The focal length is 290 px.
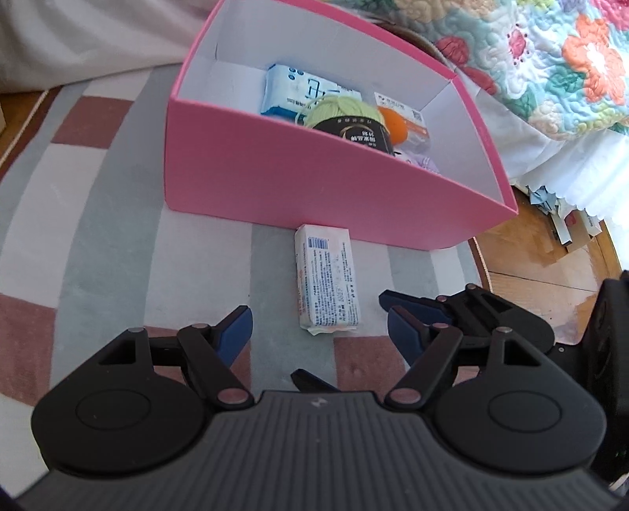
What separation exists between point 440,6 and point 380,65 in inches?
4.30

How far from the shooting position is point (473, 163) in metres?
0.28

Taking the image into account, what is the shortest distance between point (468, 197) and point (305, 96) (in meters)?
0.19

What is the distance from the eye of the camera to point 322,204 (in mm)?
203

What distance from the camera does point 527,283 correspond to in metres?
0.42

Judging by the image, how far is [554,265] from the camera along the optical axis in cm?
54.4

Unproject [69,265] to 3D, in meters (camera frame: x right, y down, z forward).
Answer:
(-0.166, 0.016, 0.145)

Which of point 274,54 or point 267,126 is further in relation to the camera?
point 274,54

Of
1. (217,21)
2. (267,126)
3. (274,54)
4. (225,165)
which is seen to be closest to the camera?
(267,126)

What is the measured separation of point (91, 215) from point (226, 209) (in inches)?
4.16

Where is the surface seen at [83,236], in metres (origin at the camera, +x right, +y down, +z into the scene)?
(-0.163, -0.004, 0.158)

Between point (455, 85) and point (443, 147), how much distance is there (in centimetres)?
8.7

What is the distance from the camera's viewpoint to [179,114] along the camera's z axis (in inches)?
4.55

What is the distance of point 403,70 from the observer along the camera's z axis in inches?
11.72

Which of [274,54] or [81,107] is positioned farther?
[274,54]

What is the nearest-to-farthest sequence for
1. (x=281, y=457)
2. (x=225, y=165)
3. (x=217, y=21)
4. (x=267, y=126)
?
(x=281, y=457) → (x=267, y=126) → (x=225, y=165) → (x=217, y=21)

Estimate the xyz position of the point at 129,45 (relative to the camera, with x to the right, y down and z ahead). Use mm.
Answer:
(-192, -202, 203)

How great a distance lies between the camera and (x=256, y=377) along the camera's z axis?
0.17 metres

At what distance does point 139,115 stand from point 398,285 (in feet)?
0.96

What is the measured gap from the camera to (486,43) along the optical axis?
0.792 ft

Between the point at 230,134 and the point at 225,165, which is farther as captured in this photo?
the point at 225,165

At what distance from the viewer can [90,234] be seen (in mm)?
161

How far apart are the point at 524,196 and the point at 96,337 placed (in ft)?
2.69
